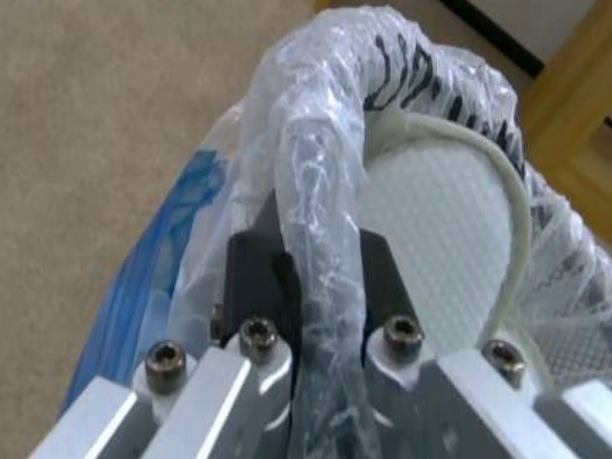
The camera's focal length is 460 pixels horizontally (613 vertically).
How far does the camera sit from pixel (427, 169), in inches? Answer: 6.3 inches
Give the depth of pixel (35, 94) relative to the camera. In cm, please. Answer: 57.4 centimetres
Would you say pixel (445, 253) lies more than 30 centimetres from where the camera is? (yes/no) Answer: No
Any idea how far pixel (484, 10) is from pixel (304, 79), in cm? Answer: 171.3 centimetres
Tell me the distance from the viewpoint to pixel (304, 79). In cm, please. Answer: 11.8 centimetres
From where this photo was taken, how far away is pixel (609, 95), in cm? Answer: 112.9 centimetres
